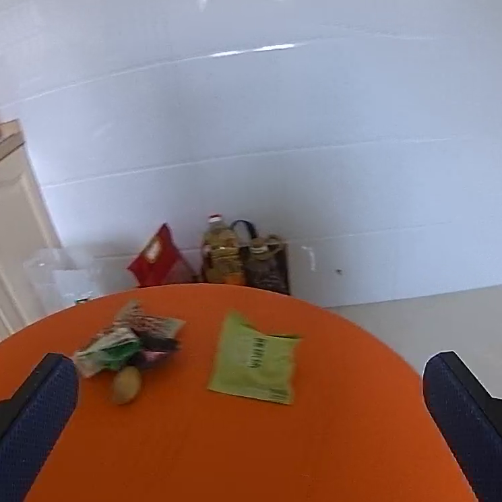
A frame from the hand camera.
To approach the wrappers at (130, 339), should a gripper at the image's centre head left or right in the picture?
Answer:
left
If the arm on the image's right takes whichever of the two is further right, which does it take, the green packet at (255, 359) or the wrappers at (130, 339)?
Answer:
the green packet
